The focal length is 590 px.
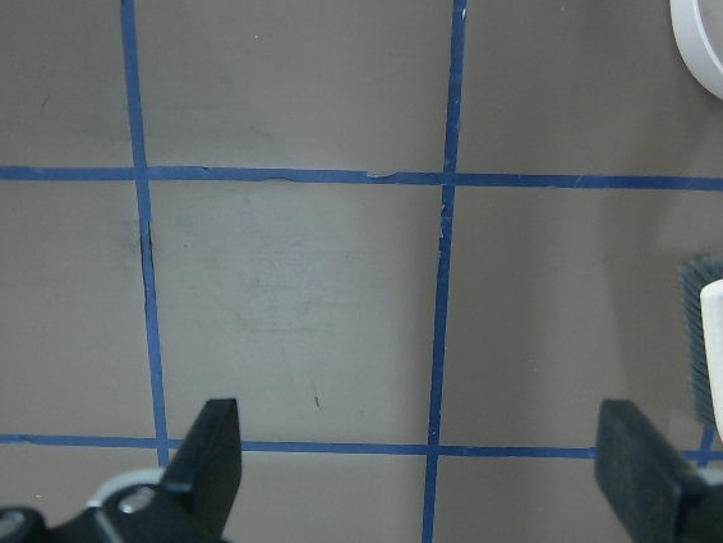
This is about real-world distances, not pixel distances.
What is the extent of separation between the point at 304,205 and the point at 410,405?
18.7 centimetres

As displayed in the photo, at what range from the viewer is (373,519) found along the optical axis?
0.512m

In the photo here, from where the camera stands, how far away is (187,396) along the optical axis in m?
0.495

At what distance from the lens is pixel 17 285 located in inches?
18.93

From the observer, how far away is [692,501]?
4.03 inches

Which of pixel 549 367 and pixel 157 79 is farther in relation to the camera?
pixel 549 367

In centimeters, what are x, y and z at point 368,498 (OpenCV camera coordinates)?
(0.6, 19.7, 50.9)

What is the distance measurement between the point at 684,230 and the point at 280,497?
15.71 inches

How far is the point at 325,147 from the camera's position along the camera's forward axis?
45.3 centimetres

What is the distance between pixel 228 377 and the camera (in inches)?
19.36

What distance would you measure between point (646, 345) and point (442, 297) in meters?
0.173

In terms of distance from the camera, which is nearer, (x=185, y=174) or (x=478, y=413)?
(x=185, y=174)

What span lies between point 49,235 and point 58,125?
8.6 cm

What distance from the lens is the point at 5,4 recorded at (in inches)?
17.45

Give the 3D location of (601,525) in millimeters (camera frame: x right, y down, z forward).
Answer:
(208, 221, 507)

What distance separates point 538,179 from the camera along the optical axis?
0.454m

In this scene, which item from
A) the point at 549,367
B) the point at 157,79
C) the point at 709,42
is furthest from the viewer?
the point at 549,367

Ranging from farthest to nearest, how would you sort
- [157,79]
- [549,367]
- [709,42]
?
[549,367], [157,79], [709,42]

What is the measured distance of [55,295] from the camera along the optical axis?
48.2cm

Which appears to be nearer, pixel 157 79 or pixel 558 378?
pixel 157 79

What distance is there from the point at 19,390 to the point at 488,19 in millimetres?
478

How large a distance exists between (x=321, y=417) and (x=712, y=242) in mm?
345

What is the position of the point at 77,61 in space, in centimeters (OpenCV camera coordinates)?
(-21.2, -15.7, 44.6)
